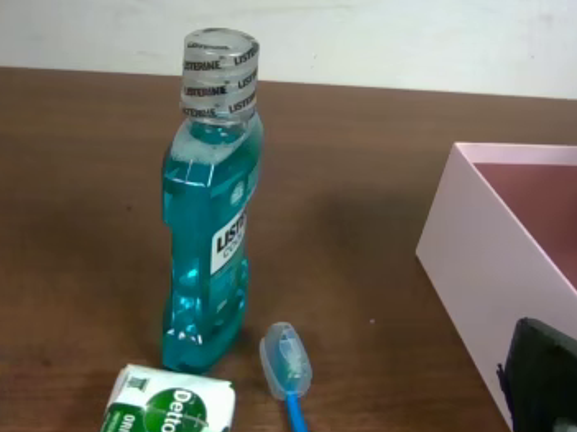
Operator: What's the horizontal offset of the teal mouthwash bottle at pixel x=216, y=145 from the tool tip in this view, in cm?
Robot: Left by 1.5 centimeters.
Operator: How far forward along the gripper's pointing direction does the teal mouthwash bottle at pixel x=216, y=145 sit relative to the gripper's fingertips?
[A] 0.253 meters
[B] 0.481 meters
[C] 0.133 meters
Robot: [C]
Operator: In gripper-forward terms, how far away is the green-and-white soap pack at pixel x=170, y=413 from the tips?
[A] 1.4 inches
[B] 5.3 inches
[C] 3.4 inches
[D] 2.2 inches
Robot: [C]
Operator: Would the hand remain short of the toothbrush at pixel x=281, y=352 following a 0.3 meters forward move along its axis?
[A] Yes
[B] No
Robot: [B]
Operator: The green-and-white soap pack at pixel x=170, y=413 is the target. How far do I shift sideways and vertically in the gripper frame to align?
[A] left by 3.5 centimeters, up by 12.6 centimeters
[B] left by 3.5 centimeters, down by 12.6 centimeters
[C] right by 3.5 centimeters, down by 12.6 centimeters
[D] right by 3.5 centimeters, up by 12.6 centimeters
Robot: [B]
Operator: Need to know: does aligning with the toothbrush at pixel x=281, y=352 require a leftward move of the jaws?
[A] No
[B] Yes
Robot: [A]
